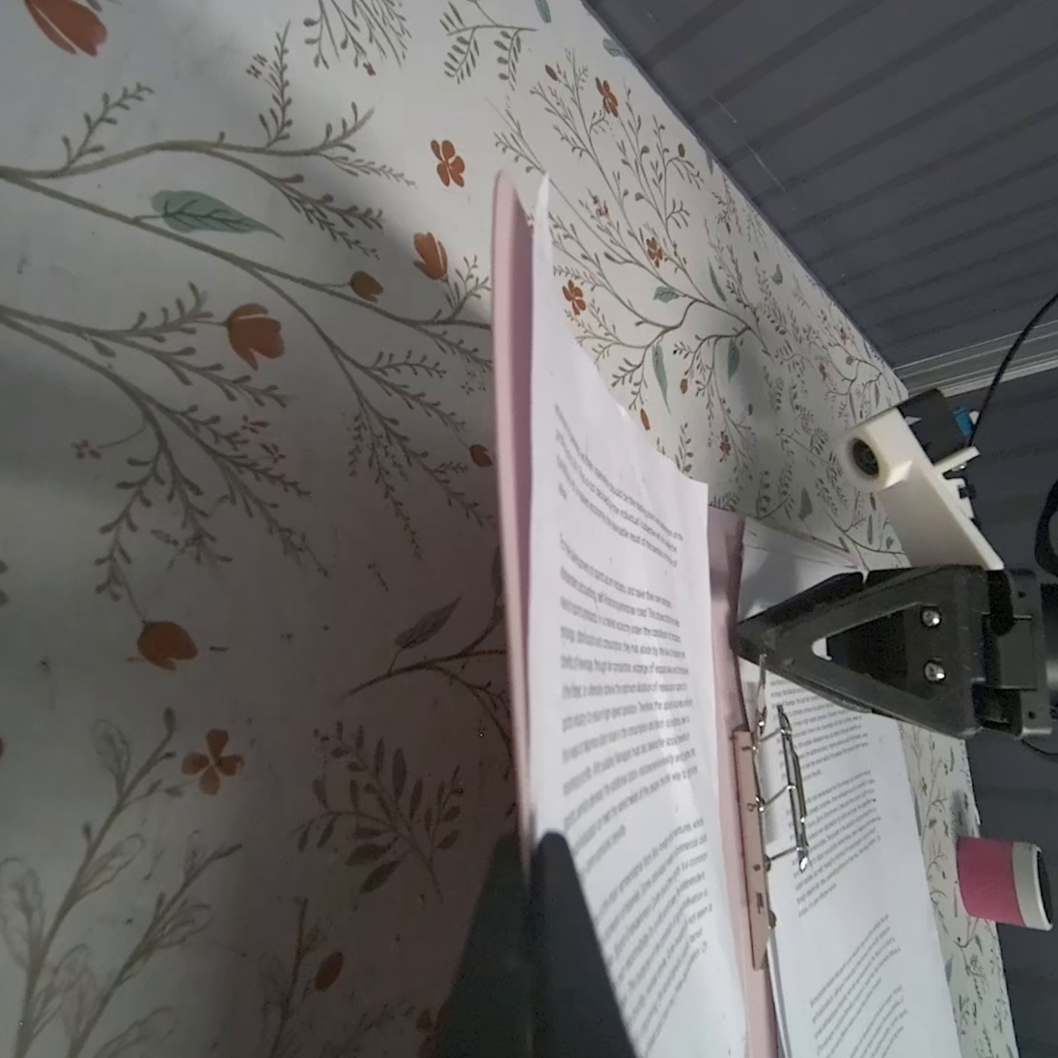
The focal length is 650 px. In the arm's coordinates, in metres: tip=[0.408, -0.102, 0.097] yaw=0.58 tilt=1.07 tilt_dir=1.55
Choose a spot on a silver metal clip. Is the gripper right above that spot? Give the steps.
Silver metal clip: pixel (788, 791)
Spot straight below the gripper: (260, 832)
Gap right in the picture ~ 0.272 m
Gap up in the picture ~ -0.003 m
Picture right, in the arm's axes = (cos(yaw), sin(yaw)) = (cos(0.58), sin(0.58)) = (0.836, 0.548)
Picture up, in the arm's axes = (-sin(yaw), cos(yaw)) = (-0.548, 0.836)
Move = gap right * picture right + gap up * picture up = 0.272 * (0.836, 0.548) + (-0.003) * (-0.548, 0.836) = (0.229, 0.147) m
Goal = tip + move = (0.408, -0.102) + (0.229, 0.147) = (0.637, 0.045) m
Length of the move = sqrt(0.229**2 + 0.147**2) = 0.272 m
Lined up (within 0.02 m)? 0.272 >= 0.02, so no
